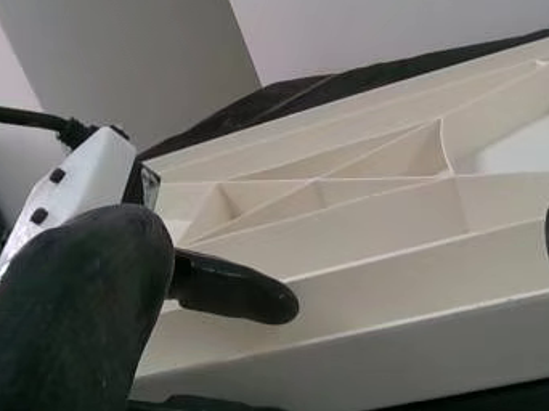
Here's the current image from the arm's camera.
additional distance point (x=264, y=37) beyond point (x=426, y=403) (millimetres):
698
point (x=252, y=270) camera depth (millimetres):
239
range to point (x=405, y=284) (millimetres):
212
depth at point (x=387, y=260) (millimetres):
217
